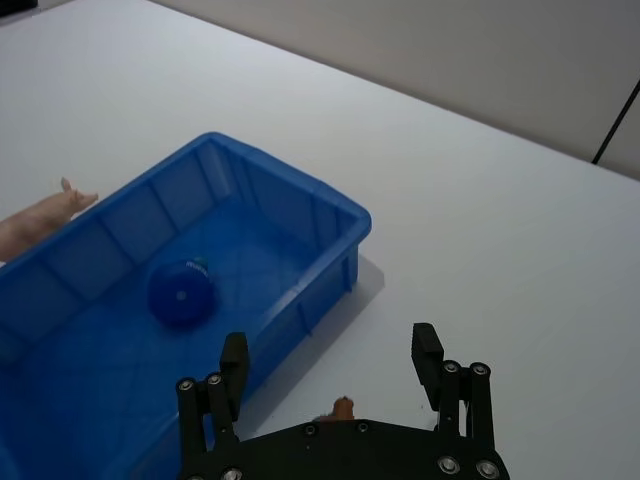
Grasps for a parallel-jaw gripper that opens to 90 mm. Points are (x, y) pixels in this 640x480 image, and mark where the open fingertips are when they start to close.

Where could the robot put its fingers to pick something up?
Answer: [[138, 327], [229, 272]]

